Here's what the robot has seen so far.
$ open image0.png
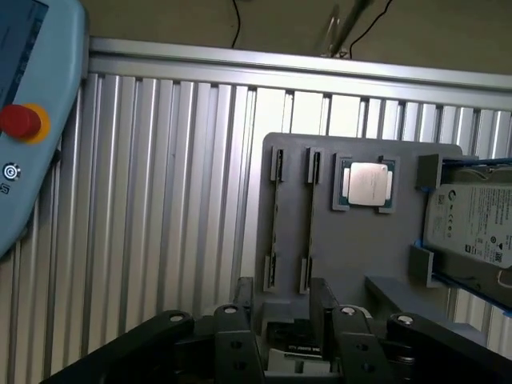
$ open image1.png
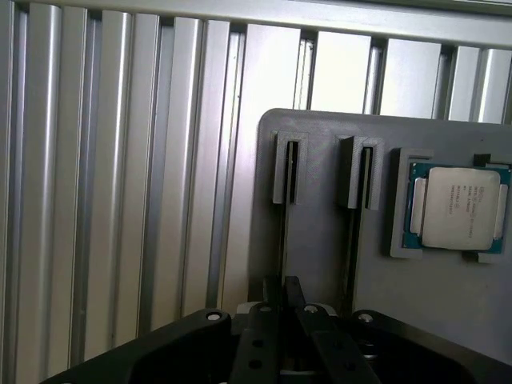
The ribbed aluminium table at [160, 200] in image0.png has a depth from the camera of 0.335 m.
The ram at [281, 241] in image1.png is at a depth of 0.174 m.
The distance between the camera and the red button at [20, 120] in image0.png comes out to 0.272 m.
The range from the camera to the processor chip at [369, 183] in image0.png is 0.313 m.
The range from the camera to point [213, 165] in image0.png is 0.333 m.
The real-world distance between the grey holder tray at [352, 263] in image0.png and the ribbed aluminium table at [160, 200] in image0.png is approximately 0.213 m.
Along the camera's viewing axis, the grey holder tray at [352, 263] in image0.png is 0.330 m out.
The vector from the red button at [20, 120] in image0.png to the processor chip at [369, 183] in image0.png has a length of 0.326 m.
